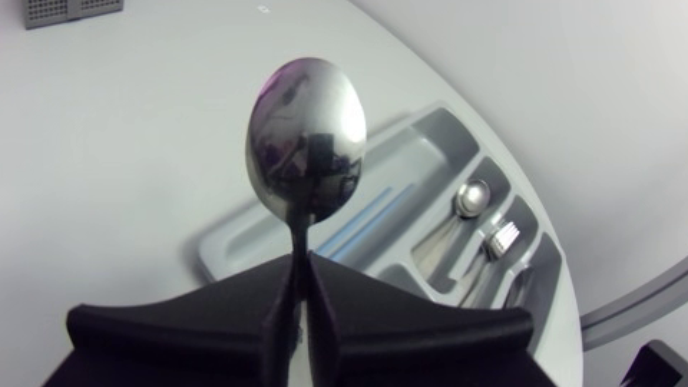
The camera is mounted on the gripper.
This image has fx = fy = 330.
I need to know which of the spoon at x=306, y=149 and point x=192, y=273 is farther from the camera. Point x=192, y=273.
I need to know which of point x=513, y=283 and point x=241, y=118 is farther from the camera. Point x=513, y=283.
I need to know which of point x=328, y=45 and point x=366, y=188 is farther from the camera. Point x=328, y=45.
